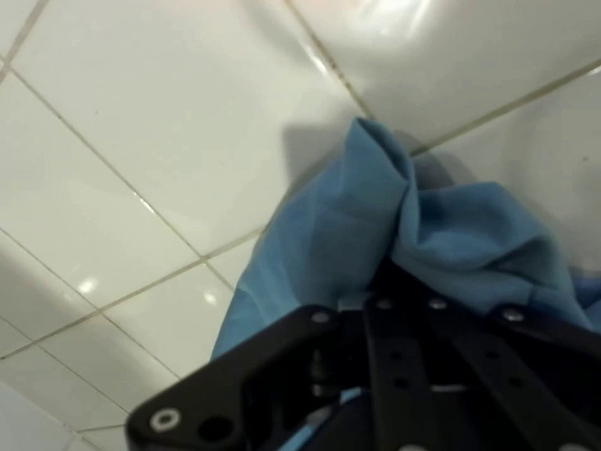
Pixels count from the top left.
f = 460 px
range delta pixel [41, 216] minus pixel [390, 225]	4.4 in
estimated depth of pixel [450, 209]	5.5 in
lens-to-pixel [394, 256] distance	5.3 in
